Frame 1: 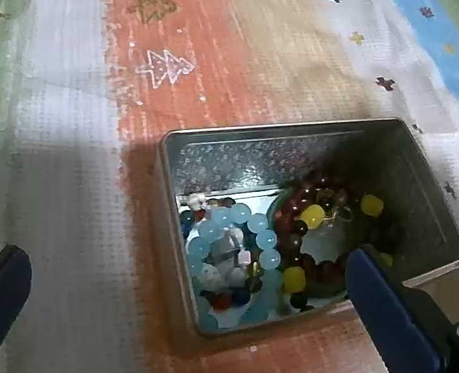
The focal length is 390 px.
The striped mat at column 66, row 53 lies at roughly 25.8 cm from the camera.
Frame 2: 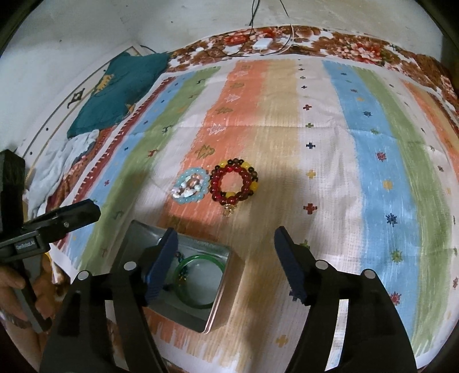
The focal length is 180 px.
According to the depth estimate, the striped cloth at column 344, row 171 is 22.5 cm from the camera.
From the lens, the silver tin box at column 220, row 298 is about 13.7 cm away.
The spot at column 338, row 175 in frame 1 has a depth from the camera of 24.1 cm.
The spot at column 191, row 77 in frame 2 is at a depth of 58.6 cm.
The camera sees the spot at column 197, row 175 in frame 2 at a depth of 29.8 cm.
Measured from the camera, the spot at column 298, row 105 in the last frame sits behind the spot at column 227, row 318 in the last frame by 17.0 cm.
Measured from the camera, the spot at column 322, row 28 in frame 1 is 33.4 cm away.
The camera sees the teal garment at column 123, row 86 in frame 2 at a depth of 58.8 cm.
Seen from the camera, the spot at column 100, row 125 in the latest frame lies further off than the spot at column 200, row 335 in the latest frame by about 40.6 cm.
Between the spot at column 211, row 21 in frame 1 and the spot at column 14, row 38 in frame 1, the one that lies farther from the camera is the spot at column 211, row 21 in frame 1.
